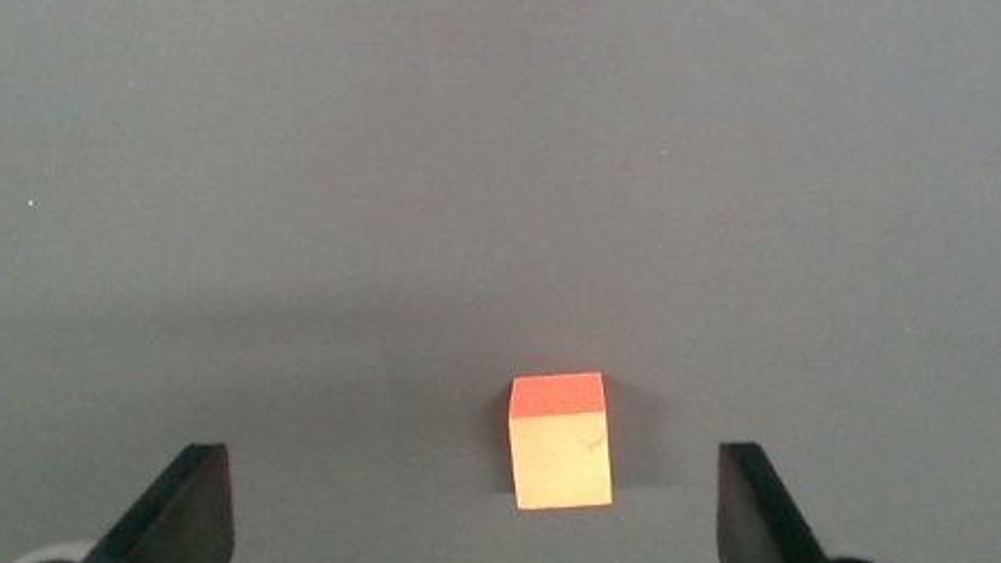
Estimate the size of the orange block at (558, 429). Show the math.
Actual span ~ 8.2 cm
Opposite edges: (554, 374), (564, 505)
Span in the image = sqrt((564 - 554)**2 + (505 - 374)**2) = 131 px
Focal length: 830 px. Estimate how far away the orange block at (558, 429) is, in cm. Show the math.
Depth = focal length * actual span / span in the image = 830 * 8.2 / 131 = 52.0 cm
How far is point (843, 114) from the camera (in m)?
0.527
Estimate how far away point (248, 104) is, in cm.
54.4
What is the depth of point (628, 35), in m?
0.525
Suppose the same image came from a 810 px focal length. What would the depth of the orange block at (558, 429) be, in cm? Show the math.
Depth = focal length * actual span / span in the image = 810 * 8.2 / 131 = 50.7 cm
